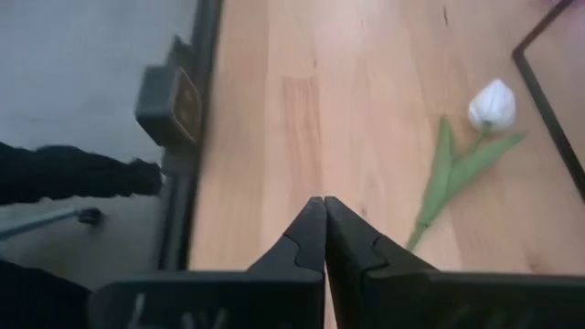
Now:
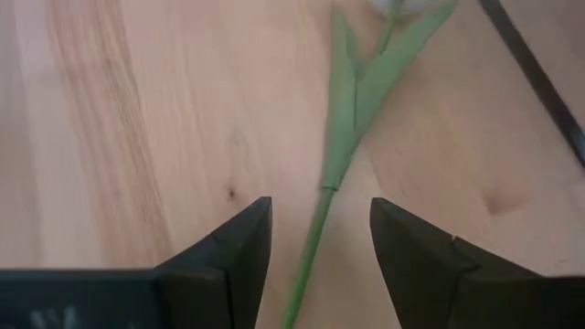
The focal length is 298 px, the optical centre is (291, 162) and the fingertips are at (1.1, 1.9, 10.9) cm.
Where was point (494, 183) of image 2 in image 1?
[539, 250]
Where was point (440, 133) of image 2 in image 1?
[503, 211]
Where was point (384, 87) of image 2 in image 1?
[469, 173]
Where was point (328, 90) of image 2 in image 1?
[432, 165]
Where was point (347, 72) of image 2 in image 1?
[447, 160]
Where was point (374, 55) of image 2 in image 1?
[466, 152]
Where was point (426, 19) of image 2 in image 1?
[504, 139]
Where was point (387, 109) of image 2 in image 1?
[468, 187]
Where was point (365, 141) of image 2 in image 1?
[450, 202]
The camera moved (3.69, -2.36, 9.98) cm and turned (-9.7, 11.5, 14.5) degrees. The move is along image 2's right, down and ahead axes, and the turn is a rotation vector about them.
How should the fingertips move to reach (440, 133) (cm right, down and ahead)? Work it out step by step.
In image 1: (503, 211)
Lens distortion: small, but the parallax is too slight for a reliable depth
Depth ≈ 14.4 cm
Right of the camera = (x - centre x) × depth / focal length = (440 - 291) × 14.4 / 298 = 7.2 cm
Down from the camera = (y - centre y) × depth / focal length = (133 - 162) × 14.4 / 298 = -1.4 cm
From the fingertips = (right, down, depth) - fingertips = (7.2, -1.4, 14.4) - (1.1, 1.9, 10.9) = (6.1, -3.3, 3.5) cm
Between the fingers? no
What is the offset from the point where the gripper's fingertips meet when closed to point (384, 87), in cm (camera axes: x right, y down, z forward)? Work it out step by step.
In image 1: (469, 173)
Lens distortion: small
Without the rotation = (469, 173) rotated by (9.7, -11.5, -14.5) degrees = (390, 89)
Parallax in x = 390 - 384 = 6 px, too small to triangulate
Depth ≈ 14.1 cm
Right of the camera = (x - centre x) × depth / focal length = (384 - 291) × 14.1 / 298 = 4.4 cm
Down from the camera = (y - centre y) × depth / focal length = (87 - 162) × 14.1 / 298 = -3.5 cm
From the fingertips = (right, down, depth) - fingertips = (4.4, -3.5, 14.1) - (1.1, 1.9, 10.9) = (3.3, -5.4, 3.2) cm
Between the fingers? no
